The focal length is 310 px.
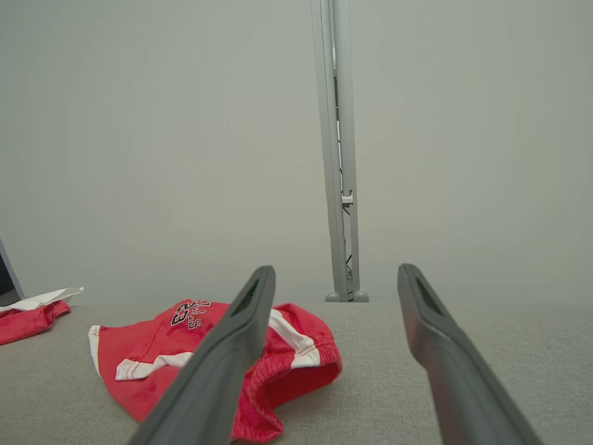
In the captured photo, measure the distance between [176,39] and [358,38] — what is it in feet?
1.28

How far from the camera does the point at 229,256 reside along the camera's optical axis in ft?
2.68

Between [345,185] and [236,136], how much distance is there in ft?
0.90

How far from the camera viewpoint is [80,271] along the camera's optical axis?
0.94m

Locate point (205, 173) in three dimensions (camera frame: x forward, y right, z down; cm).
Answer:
(77.4, -21.7, -11.6)

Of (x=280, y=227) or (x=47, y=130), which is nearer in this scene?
(x=280, y=227)

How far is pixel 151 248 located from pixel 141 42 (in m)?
0.49

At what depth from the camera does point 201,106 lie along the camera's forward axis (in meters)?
0.74

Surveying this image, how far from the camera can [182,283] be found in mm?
869

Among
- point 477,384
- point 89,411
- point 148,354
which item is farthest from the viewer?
point 148,354

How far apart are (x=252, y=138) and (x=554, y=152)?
649mm

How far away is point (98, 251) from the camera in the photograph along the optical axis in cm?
90.2

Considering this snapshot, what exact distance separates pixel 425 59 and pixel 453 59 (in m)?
0.06

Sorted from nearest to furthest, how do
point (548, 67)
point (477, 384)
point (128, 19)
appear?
1. point (477, 384)
2. point (548, 67)
3. point (128, 19)

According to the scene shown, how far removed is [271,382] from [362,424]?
8.6 cm

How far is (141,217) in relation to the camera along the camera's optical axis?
0.84m

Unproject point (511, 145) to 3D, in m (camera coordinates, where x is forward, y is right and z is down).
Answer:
(0.596, 0.447, -0.162)

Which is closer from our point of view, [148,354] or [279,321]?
[279,321]

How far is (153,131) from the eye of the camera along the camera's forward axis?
2.551 ft

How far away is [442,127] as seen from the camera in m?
0.63

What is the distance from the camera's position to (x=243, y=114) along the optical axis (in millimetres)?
719

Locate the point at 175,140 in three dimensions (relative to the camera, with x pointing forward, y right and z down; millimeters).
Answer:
(770, -282, -191)
